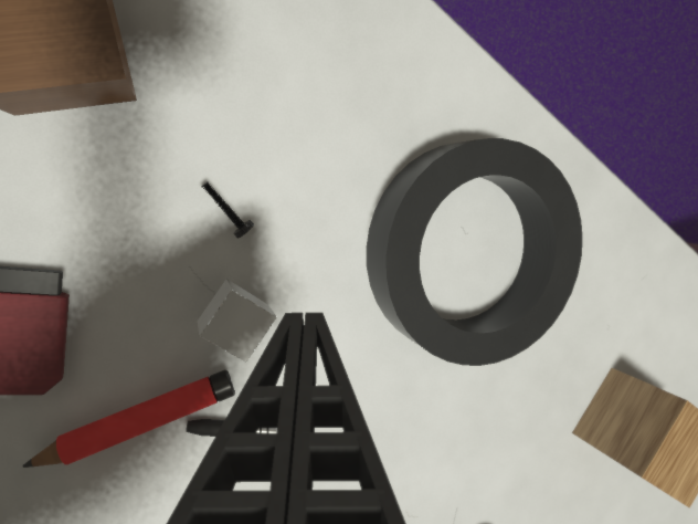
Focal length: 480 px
How far is the marker at pixel (135, 420) from where the picture was taken?
7.8 inches

the cube at pixel (235, 321) or the point at (385, 396) nearer to camera
The cube at pixel (235, 321)

what is distance of the plug at pixel (211, 427) to the camera
8.4 inches

Give me the range from the camera to the point at (619, 54).
49.8 inches

Please report the distance between the lens and the bolt at pixel (230, 212).
8.0 inches

The point at (220, 160) is less than 4 inches from camera, true? True or false?
False

